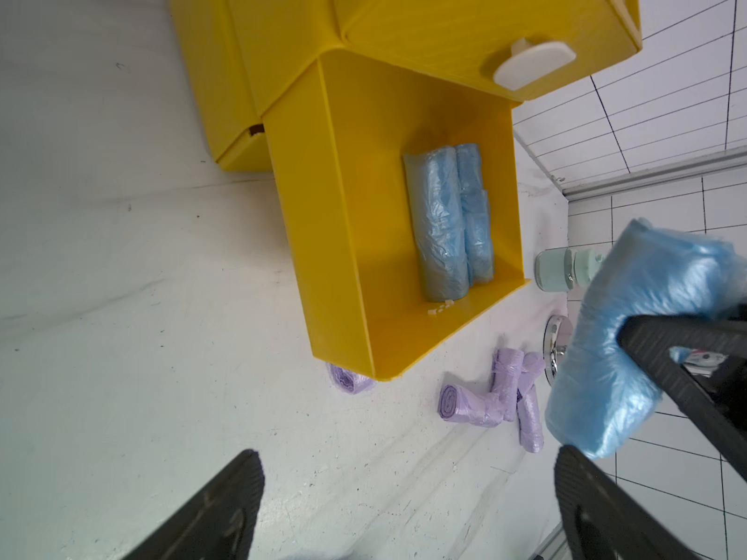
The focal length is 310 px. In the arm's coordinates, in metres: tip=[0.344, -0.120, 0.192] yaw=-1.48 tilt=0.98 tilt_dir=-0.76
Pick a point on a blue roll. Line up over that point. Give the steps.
Blue roll: pixel (430, 170)
Spot straight below the gripper: (206, 381)
Offset right in the picture ≈ 0.103 m
Offset up in the picture ≈ 0.139 m
Picture right, in the arm's axes = (cos(yaw), sin(yaw)) = (cos(-1.48), sin(-1.48)) = (0.091, -0.996)
Picture up, in the arm's axes = (-sin(yaw), cos(yaw)) = (0.996, 0.091)
Move = offset right × picture right + offset up × picture up = 0.103 × (0.091, -0.996) + 0.139 × (0.996, 0.091) = (0.148, -0.090) m
Target = tip + move = (0.344, -0.120) + (0.148, -0.090) = (0.492, -0.210) m
Length of the move = √(0.148² + (-0.090)²) = 0.173 m
Lined up to begin with (within 0.02 m)? 0.173 ≥ 0.02, so no
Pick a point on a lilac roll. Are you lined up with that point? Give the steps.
Lilac roll: pixel (465, 407)
Spot straight below the gripper: (206, 381)
Offset right in the picture ≈ 0.266 m
Offset up in the picture ≈ -0.058 m
Picture right, in the arm's axes = (cos(yaw), sin(yaw)) = (cos(-1.48), sin(-1.48)) = (0.091, -0.996)
Picture up, in the arm's axes = (-sin(yaw), cos(yaw)) = (0.996, 0.091)
Move = offset right × picture right + offset up × picture up = 0.266 × (0.091, -0.996) + (-0.058) × (0.996, 0.091) = (-0.034, -0.270) m
Target = tip + move = (0.344, -0.120) + (-0.034, -0.270) = (0.310, -0.390) m
Length of the move = √((-0.034)² + (-0.270)²) = 0.272 m
Lined up (within 0.02 m)? 0.272 ≥ 0.02, so no
